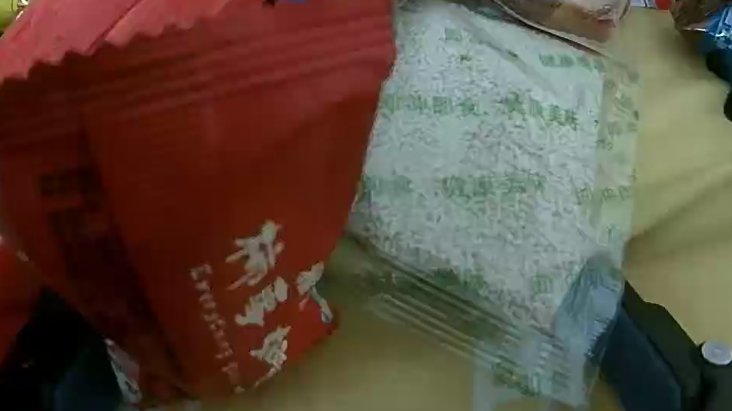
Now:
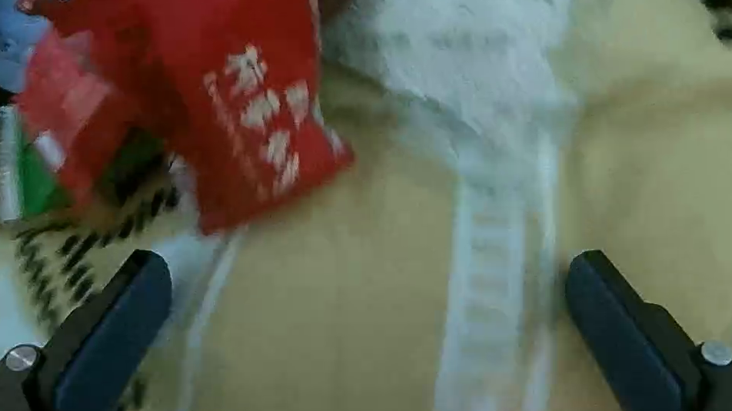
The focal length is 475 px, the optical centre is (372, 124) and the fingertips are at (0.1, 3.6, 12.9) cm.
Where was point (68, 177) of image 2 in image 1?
out of view
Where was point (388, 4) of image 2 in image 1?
[382, 131]
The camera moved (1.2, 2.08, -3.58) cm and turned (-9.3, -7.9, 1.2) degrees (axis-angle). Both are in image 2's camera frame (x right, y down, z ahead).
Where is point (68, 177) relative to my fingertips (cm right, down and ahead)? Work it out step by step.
Same point in image 1: out of view, so can't triangulate
Depth: about 11.2 cm
Right of the camera: about -8.5 cm
Down from the camera: about 1.5 cm
From the fingertips = (right, down, depth) - fingertips = (-8.5, 1.5, 11.2) - (0.1, 3.6, 12.9) = (-8.6, -2.1, -1.7) cm
Between the fingers? no
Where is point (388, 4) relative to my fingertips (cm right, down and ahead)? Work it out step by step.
Same point in image 1: (382, 131)
Lens distortion: small
Corrected for the turn = (382, 131) rotated by (9.3, 7.9, -1.2) degrees = (448, 52)
Shift in x = 448 - 388 = 60 px
Pixels from centre = 448 - 372 = 76 px
Depth = (focal length * move right - pixels from centre * move ahead) / shift = (475 * 1.2 - 76 * (-3.58)) / 60 = (570 - (-272.08)) / 60 = 842.08 / 60 = 14.0 cm
Right of the camera = (x - centre x) * depth / focal length = (388 - 372) * 14.0 / 475 = 0.5 cm
Down from the camera = (y - centre y) * depth / focal length = (4 - 124) * 14.0 / 475 = -3.5 cm
From the fingertips = (right, down, depth) - fingertips = (0.5, -3.5, 14.0) - (0.1, 3.6, 12.9) = (0.4, -7.1, 1.1) cm
Between the fingers? no
